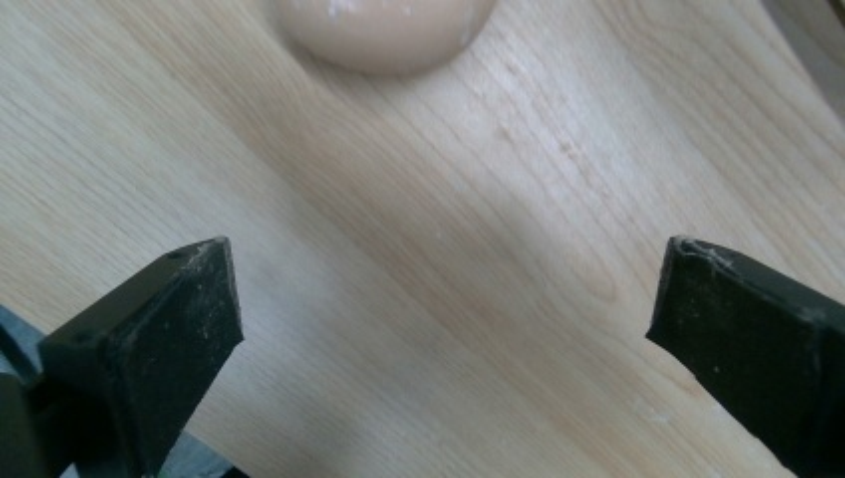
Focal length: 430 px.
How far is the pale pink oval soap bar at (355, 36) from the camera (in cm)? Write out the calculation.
Physical span: about 4.8 cm
Edge pixels: (291, 36), (473, 36)
Apparent span = 473 - 291 = 182 px
Depth = focal length * physical span / apparent span = 430 * 4.8 / 182 = 11.3 cm
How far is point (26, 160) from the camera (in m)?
0.114
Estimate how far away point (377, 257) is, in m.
0.127
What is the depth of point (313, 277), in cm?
12.7
